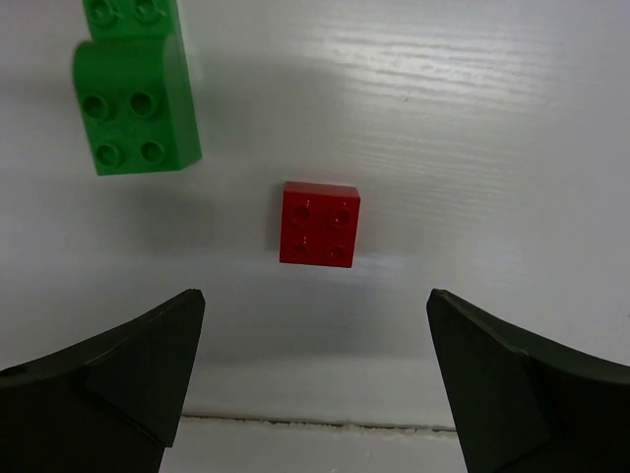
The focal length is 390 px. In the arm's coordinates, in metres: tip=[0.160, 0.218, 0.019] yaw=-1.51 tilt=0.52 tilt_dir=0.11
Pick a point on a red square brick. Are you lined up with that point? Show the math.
Red square brick: at (319, 225)
Going straight down, the gripper lands at: (317, 260)
Offset right in the image ≈ 0.001 m
Offset up in the image ≈ 0.023 m
Image right, in the arm's axes = (cos(yaw), sin(yaw)) = (cos(-1.51), sin(-1.51)) = (0.061, -0.998)
Image up, in the arm's axes = (-sin(yaw), cos(yaw)) = (0.998, 0.061)
Move = offset right × image right + offset up × image up = 0.001 × (0.061, -0.998) + 0.023 × (0.998, 0.061) = (0.023, 0.000) m
Goal = tip + move = (0.160, 0.218) + (0.023, 0.000) = (0.183, 0.218) m
Length of the move = √(0.023² + 0.000²) = 0.023 m
Lined up (within 0.02 m)? 0.023 ≥ 0.02, so no
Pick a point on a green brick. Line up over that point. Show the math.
Green brick: at (136, 103)
Going straight down, the gripper lands at: (317, 260)
Offset right in the image ≈ -0.061 m
Offset up in the image ≈ 0.070 m
Image right, in the arm's axes = (cos(yaw), sin(yaw)) = (cos(-1.51), sin(-1.51)) = (0.061, -0.998)
Image up, in the arm's axes = (-sin(yaw), cos(yaw)) = (0.998, 0.061)
Move = offset right × image right + offset up × image up = -0.061 × (0.061, -0.998) + 0.070 × (0.998, 0.061) = (0.066, 0.065) m
Goal = tip + move = (0.160, 0.218) + (0.066, 0.065) = (0.226, 0.283) m
Length of the move = √(0.066² + 0.065²) = 0.093 m
Lined up already (within 0.02 m)? 0.093 ≥ 0.02, so no
